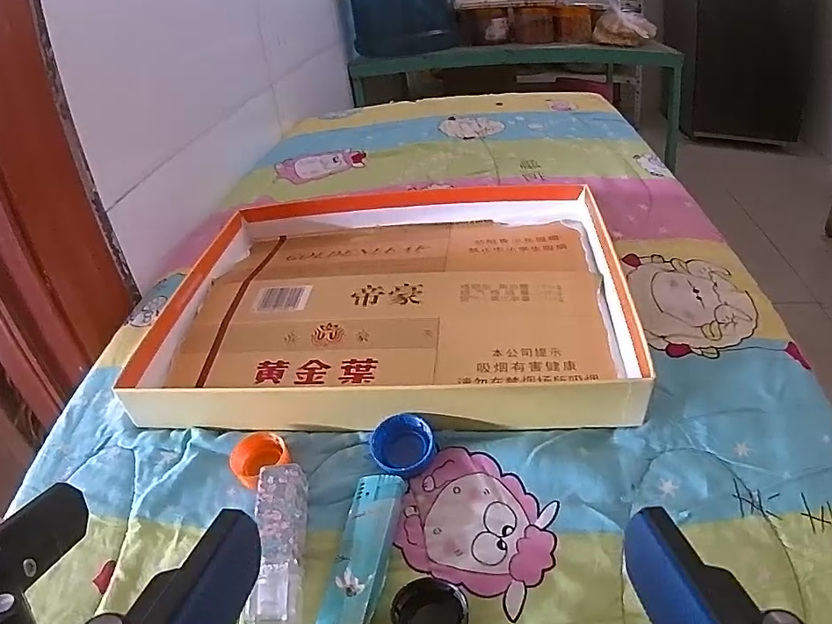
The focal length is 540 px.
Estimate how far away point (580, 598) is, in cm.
20.1
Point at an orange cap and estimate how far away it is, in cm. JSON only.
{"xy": [261, 453], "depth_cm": 27.1}
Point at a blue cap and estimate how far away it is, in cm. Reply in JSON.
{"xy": [401, 442], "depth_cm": 26.6}
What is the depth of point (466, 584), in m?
0.212
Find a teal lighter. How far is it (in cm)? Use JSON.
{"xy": [360, 559], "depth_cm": 21.4}
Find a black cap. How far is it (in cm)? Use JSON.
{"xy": [428, 613], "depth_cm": 20.1}
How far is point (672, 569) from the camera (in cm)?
8.8
